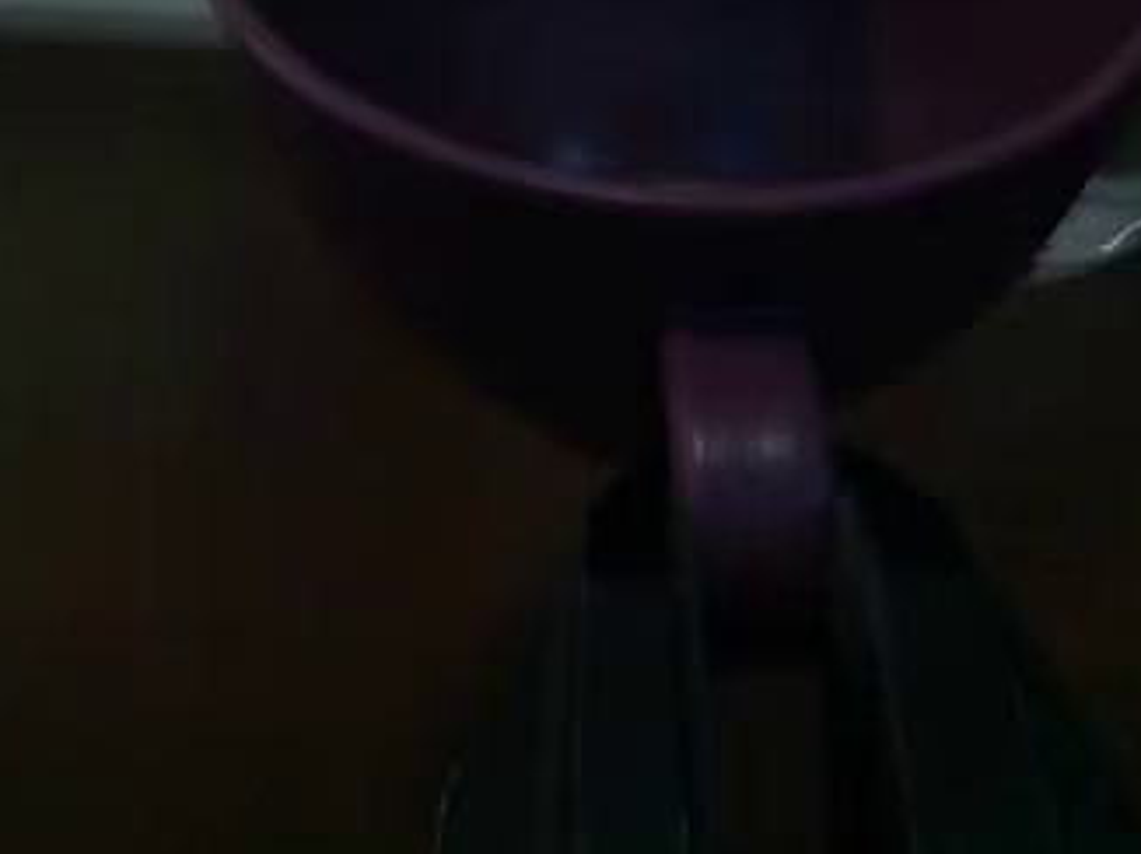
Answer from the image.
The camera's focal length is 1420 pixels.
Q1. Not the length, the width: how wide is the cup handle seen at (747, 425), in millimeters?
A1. 10 millimeters

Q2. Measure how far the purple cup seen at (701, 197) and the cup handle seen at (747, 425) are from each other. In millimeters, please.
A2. 15 millimeters

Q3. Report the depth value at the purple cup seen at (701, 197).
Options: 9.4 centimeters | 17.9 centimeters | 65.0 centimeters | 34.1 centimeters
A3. 9.4 centimeters

